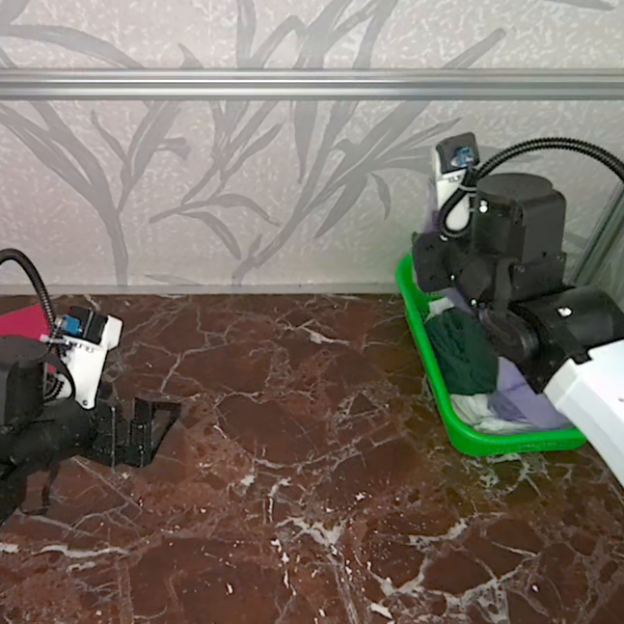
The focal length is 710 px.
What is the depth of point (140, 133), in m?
1.059
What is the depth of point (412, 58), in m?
0.969
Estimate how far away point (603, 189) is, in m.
1.134
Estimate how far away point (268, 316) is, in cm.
121.7
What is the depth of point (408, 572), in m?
0.920
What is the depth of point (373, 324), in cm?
120.0
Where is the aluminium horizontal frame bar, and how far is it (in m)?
(610, 83), 0.970 m
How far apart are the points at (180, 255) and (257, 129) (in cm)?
26.8
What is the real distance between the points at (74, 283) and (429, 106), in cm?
65.5
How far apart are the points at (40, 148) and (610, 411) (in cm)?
85.7
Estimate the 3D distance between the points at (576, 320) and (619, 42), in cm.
62.9
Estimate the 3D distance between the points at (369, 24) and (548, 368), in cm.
59.5
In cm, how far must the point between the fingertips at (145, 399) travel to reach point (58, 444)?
14.7
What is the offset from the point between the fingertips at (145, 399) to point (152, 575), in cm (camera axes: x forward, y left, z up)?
14.8, 0.4, -23.6
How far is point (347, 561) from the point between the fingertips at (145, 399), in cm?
37.0
